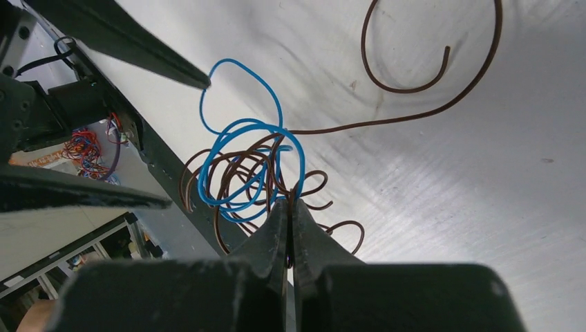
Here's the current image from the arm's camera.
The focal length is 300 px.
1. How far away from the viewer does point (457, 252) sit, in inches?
6.1in
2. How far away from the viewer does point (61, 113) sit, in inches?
16.2in
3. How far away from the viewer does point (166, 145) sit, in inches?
15.0in
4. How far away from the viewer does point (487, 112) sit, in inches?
4.5in
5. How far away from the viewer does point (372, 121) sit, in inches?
6.0in
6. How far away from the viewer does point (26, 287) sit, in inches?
87.0in
